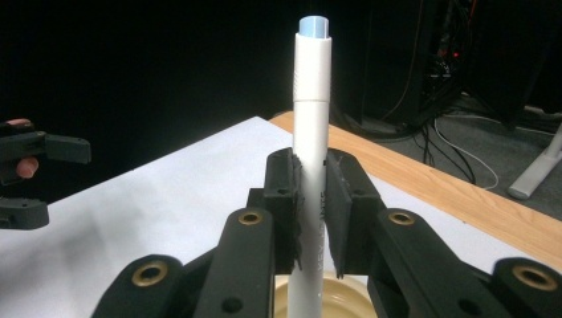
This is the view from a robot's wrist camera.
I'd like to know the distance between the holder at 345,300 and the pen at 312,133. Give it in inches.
approximately 4.8 inches
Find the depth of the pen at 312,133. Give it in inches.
approximately 3.7 inches
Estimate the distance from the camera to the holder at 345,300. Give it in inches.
approximately 6.7 inches
